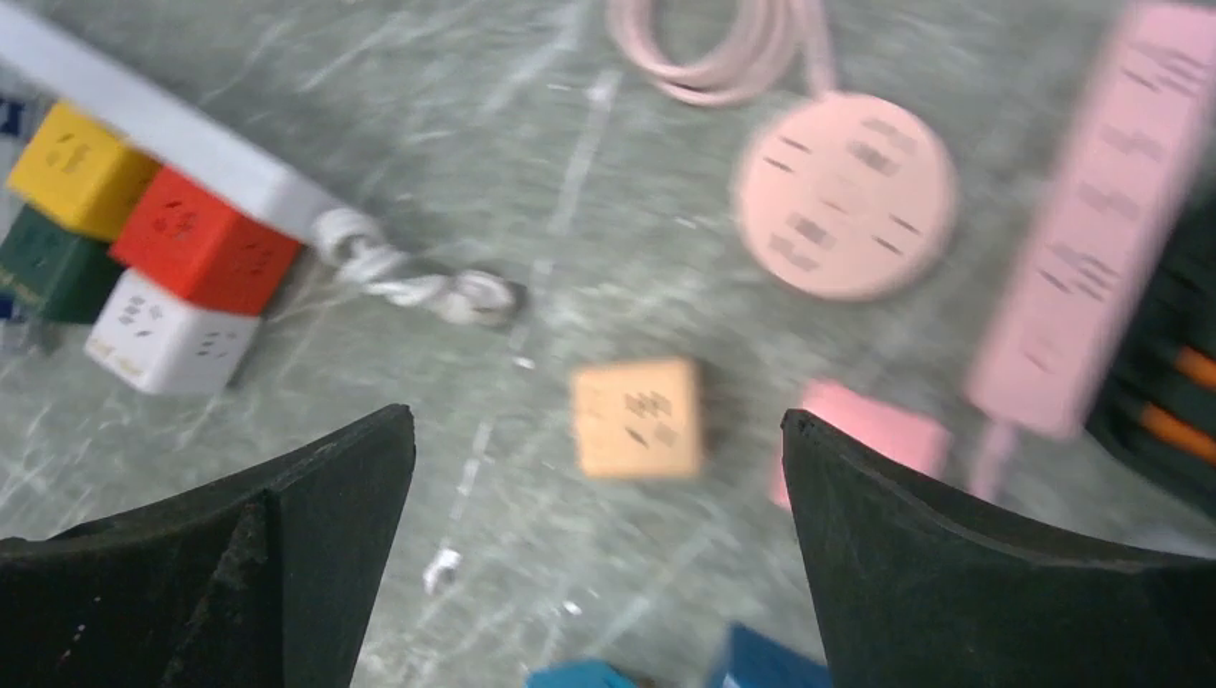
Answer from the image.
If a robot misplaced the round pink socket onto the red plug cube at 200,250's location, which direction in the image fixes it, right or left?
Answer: Right.
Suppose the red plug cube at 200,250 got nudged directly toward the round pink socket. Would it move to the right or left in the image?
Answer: Right.
